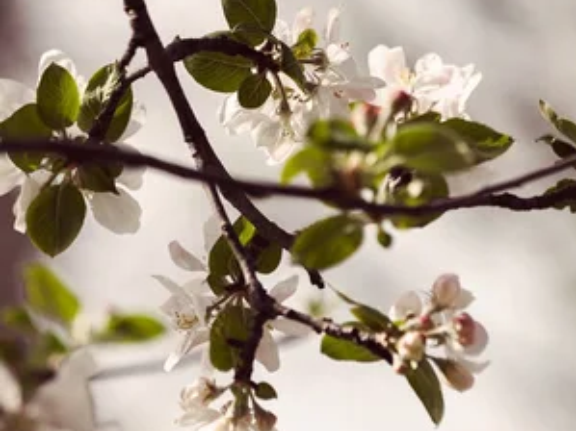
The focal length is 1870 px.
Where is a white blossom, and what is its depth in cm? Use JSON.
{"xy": [297, 102], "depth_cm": 75.2}
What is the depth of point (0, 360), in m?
0.57
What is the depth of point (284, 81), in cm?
75.9
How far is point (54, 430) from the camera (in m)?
0.57
